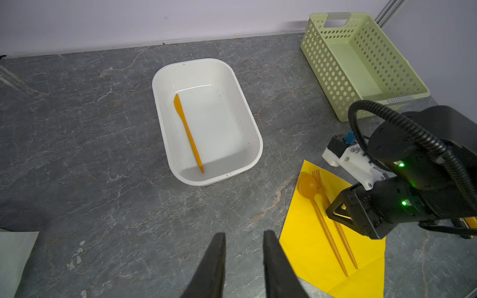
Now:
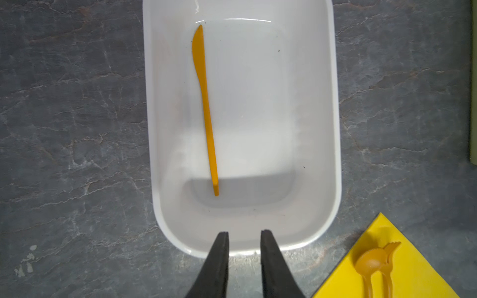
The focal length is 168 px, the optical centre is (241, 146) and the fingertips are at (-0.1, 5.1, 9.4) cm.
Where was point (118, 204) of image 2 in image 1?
[141, 196]
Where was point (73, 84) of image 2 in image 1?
[108, 136]
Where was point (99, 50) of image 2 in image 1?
[123, 117]
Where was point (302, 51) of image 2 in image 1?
[229, 91]
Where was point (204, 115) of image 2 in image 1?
[187, 134]
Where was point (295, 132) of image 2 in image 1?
[239, 129]
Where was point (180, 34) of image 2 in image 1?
[167, 99]
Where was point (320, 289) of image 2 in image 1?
[286, 217]
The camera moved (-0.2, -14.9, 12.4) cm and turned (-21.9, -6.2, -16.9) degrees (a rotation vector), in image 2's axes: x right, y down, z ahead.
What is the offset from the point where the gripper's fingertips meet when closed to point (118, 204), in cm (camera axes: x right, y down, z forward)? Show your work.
Same point in image 1: (141, 196)
Lens distortion: small
With the camera's turn undone = (141, 196) rotated by (21.9, 6.2, 16.9) degrees = (164, 104)
Disparity in y = 104 - 204 = -100 px
Pixels from centre = 104 - 146 = -42 px
Depth = (focal length * move down - pixels from centre * move ahead) / disparity = (168 * (-14.9) - (-42) * 12.4) / (-100) = (-2503.2 - (-520.8)) / (-100) = -1982.4 / (-100) = 19.8 cm
Right of the camera ~ -14.6 cm
Down from the camera ~ 6.4 cm
Offset = (right, down, depth) - fingertips = (-14.6, 6.4, 19.8) - (-0.1, 5.1, 9.4) = (-14.5, 1.3, 10.4) cm
Between the fingers? no
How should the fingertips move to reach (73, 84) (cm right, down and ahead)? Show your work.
Same point in image 1: (108, 136)
Lens distortion: small
With the camera's turn undone = (108, 136) rotated by (21.9, 6.2, 16.9) degrees = (137, 31)
Disparity in x = 137 - 73 = 64 px
Pixels from centre = 137 - 241 = -104 px
Depth = (focal length * move right - pixels from centre * move ahead) / disparity = (168 * (-0.2) - (-104) * 12.4) / 64 = (-33.6 - (-1289.6)) / 64 = 1256 / 64 = 19.6 cm
Right of the camera ~ -19.7 cm
Down from the camera ~ -6.8 cm
Offset = (right, down, depth) - fingertips = (-19.7, -6.8, 19.6) - (-0.1, 5.1, 9.4) = (-19.6, -11.9, 10.2) cm
Between the fingers? no
